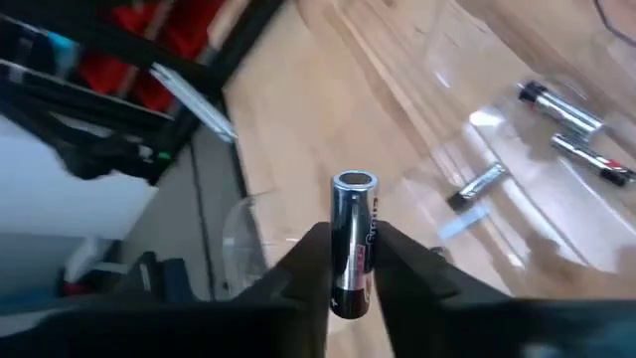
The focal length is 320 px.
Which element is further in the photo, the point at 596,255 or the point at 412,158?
the point at 412,158

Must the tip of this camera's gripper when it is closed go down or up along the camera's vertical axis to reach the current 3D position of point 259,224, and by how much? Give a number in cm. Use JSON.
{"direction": "down", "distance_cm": 3.6}

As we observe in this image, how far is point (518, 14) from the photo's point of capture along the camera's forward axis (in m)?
0.234

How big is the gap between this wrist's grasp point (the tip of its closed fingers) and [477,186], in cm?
15.8

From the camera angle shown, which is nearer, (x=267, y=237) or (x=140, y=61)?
(x=267, y=237)

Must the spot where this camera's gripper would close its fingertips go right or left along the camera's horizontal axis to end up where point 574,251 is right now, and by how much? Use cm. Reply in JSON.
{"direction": "right", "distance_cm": 13.6}

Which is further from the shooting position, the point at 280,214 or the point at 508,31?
the point at 280,214

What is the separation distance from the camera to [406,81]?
0.292 m

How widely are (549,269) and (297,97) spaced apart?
0.309 metres

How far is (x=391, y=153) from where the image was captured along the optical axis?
28.9 cm

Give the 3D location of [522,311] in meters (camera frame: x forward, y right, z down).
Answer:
(0.038, 0.024, 0.016)

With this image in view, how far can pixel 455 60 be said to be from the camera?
26.2cm

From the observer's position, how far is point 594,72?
0.196m

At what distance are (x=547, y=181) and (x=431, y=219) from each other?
3.17 inches

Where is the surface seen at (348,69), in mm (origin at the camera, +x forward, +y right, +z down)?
(347, 26, -120)

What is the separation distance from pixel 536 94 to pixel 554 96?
1.0 cm

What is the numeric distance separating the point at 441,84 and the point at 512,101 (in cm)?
5.9

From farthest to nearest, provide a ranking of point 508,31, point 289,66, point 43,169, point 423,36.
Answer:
1. point 43,169
2. point 289,66
3. point 423,36
4. point 508,31

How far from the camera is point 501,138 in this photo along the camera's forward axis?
0.745 feet

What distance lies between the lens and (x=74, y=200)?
190.1 centimetres

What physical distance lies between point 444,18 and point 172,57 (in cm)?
38.8

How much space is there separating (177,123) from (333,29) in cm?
38.1

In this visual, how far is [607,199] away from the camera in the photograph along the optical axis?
182mm

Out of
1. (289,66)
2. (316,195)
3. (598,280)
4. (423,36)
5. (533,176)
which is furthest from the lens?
(289,66)

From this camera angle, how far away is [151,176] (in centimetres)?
65.2

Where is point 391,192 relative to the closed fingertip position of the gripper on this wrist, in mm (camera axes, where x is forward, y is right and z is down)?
(172, 47, -9)

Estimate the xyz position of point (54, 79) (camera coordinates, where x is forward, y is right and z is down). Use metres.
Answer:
(2.151, -1.820, -0.687)
